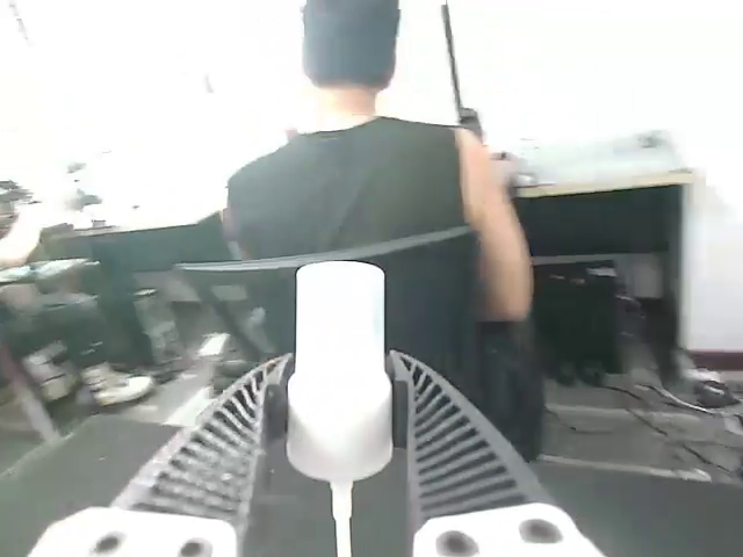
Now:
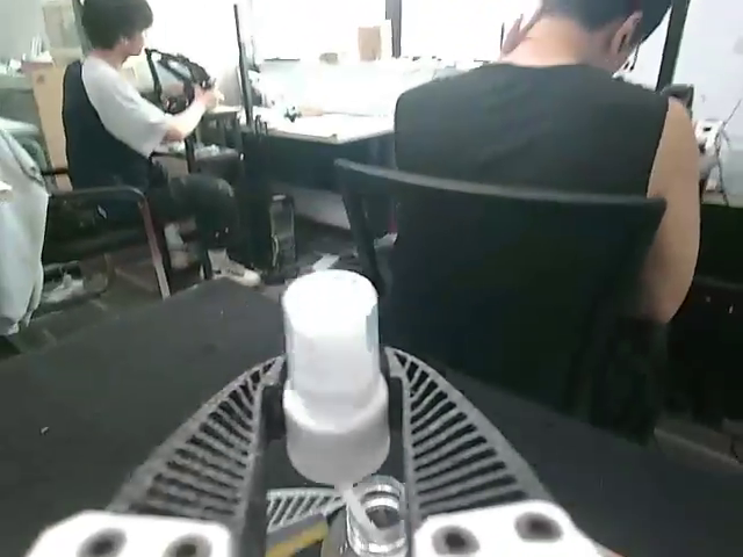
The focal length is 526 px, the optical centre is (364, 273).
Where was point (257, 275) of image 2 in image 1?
[148, 378]
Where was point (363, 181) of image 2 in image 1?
[212, 276]
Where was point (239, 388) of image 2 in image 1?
on the gripper
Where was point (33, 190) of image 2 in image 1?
out of view
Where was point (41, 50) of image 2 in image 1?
out of view
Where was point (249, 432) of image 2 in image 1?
on the gripper
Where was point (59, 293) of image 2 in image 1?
out of view
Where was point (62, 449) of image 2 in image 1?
out of view
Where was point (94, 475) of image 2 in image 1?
out of view
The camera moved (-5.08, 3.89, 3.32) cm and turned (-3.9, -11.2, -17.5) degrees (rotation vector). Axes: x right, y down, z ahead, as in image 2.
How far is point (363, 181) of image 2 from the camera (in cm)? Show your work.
Match in image 1: (212, 276)
Lens distortion: small
Without the rotation = (212, 276) rotated by (3.9, 11.2, 17.5) degrees = (328, 212)
Disparity in x = 328 - 363 = -35 px
Pixels from centre = 328 - 364 = -36 px
Depth = (focal length × move right - pixels from centre × move ahead) / disparity = (526 × (-5.08) - (-36) × 3.32) / (-35) = (-2672.08 - (-119.52)) / (-35) = -2552.56 / (-35) = 72.9 cm
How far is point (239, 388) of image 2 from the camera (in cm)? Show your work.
Match in image 1: it moves with the camera, so can't triangulate
Depth by eye ≈ 11.0 cm
